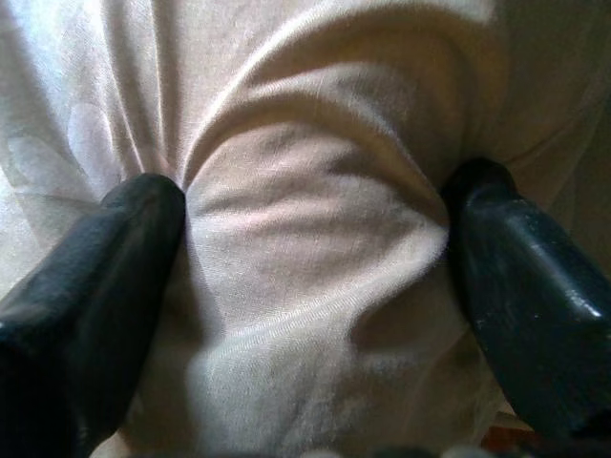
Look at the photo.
**Compute the depth of the surface at (534, 74) in camera coordinates. (in millimeters) Return JSON.**
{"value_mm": 80}

**Report the depth value at the surface at (397, 23). (in millimeters) Return JSON.**
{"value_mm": 65}

**I'm checking: the surface at (535, 335) further than 30 mm from the camera? Return JSON.**
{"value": true}

**The surface at (179, 402) — depth in millimeters? Return JSON.**
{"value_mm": 66}

